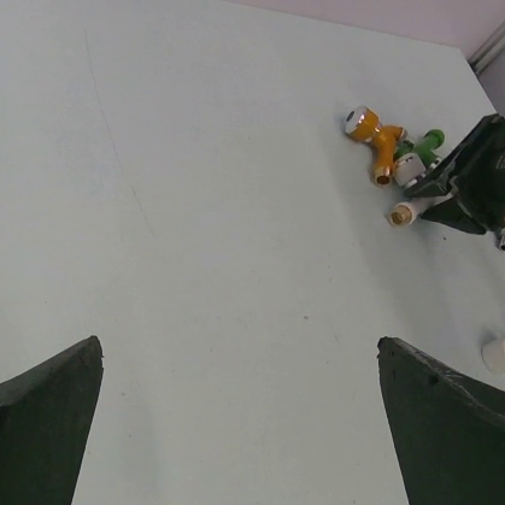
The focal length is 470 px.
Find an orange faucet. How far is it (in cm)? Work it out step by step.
Pixel: (364, 127)
Opposite edges: (360, 107), (393, 162)
Apparent span = √((393 - 360)² + (162 - 107)²) = 64 px
Real span ≈ 7.8 cm
Depth = focal length × real span / apparent span = 470 × 7.8 / 64 = 57.3 cm
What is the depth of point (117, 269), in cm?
40.1
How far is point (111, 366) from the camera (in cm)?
36.5
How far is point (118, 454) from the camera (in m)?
0.340
